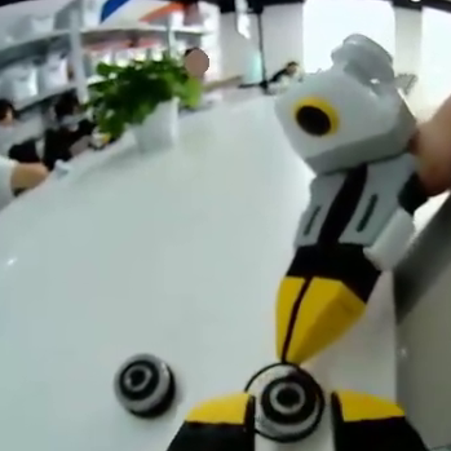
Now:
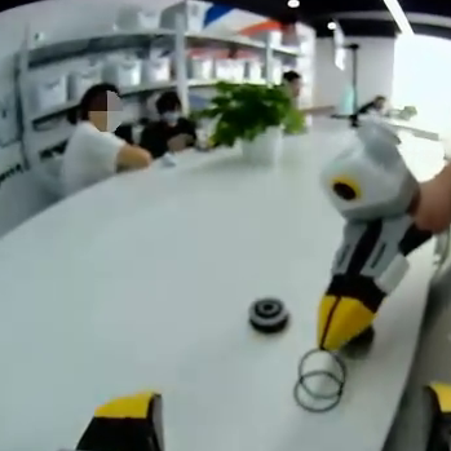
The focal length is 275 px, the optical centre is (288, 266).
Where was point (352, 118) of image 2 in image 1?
[262, 85]
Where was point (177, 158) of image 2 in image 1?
[71, 163]
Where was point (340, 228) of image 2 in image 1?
[248, 206]
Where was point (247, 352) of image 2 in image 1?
out of view
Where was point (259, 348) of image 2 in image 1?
[142, 444]
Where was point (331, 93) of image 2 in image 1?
[238, 66]
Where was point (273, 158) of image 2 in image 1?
[171, 141]
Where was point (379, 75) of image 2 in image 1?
[288, 41]
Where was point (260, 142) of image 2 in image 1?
[152, 125]
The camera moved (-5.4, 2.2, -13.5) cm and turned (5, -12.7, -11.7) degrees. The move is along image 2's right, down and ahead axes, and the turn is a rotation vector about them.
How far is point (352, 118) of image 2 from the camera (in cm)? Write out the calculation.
Same point in image 1: (262, 85)
Lens distortion: too large to triangulate
Depth by eye ≈ 194.7 cm
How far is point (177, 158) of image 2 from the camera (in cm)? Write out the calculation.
Same point in image 1: (71, 163)
Lens distortion: too large to triangulate
Depth by eye ≈ 108.6 cm
